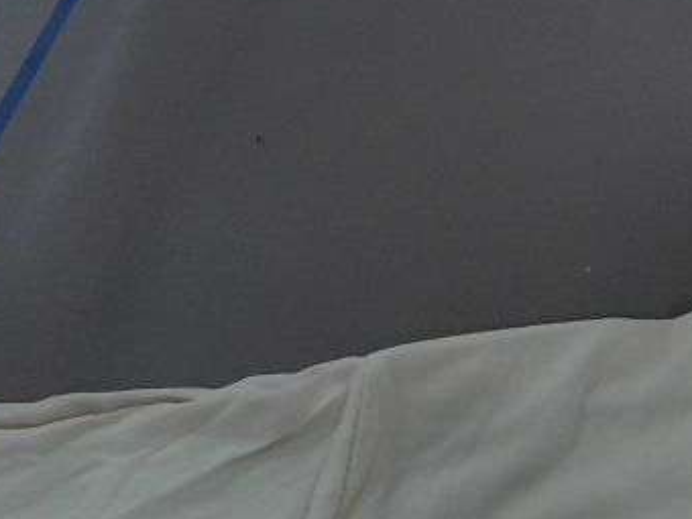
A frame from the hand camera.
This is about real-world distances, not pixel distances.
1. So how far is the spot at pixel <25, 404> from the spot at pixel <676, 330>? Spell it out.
twenty-three centimetres
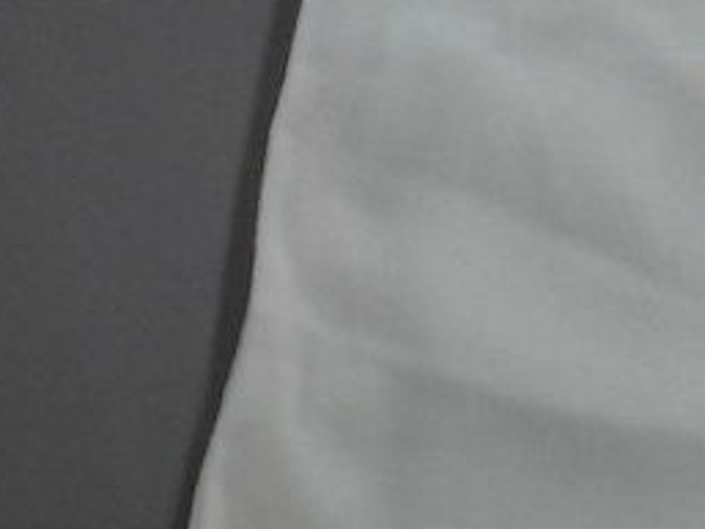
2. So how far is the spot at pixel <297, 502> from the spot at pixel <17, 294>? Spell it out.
four centimetres
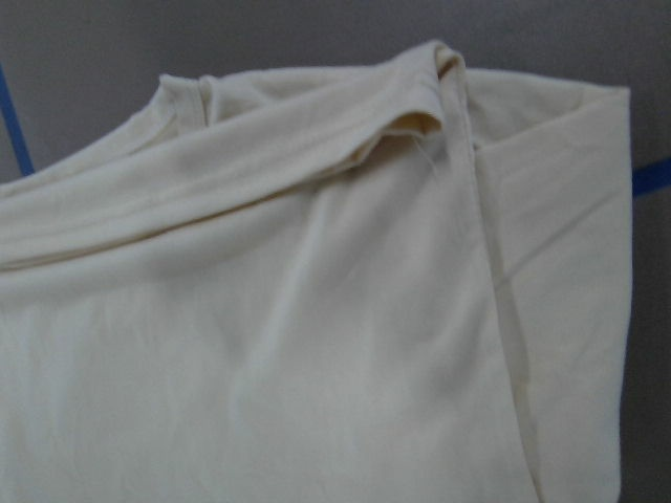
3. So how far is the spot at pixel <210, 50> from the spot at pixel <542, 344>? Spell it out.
twenty centimetres
